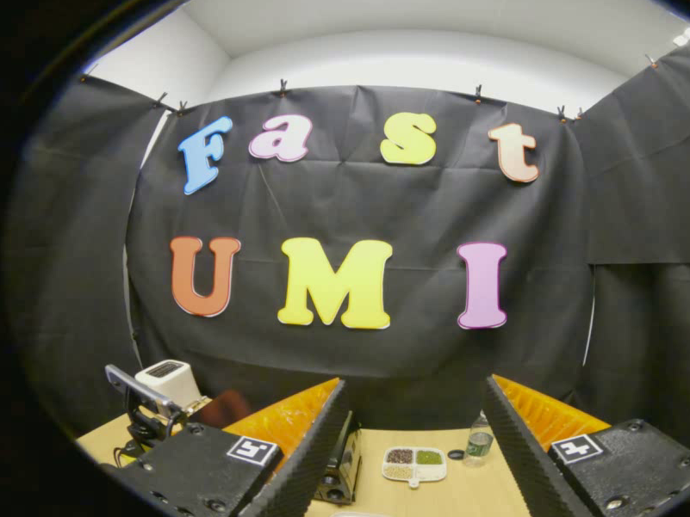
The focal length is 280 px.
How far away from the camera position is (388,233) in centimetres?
84.1

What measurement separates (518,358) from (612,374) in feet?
1.169

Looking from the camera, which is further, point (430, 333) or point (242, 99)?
point (242, 99)

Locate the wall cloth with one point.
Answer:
[686,212]

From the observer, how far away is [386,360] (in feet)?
2.528

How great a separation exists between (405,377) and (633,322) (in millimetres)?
751

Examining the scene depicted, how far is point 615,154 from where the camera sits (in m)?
0.530

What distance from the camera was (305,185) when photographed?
2.929ft

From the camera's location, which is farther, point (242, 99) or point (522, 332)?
point (242, 99)

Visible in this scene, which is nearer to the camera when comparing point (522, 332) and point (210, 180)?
point (522, 332)

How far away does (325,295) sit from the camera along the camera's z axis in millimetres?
836

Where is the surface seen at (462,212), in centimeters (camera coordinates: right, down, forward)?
(36.2, -16.8, 80.1)

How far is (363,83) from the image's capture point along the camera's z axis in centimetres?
94.7

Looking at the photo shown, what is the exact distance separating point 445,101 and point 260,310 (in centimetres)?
111.0

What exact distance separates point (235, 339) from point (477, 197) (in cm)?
95.2

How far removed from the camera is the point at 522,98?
0.863 meters

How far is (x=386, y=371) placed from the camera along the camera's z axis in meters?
0.765

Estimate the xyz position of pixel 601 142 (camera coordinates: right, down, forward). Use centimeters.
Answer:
(91.2, -53.7, 59.6)
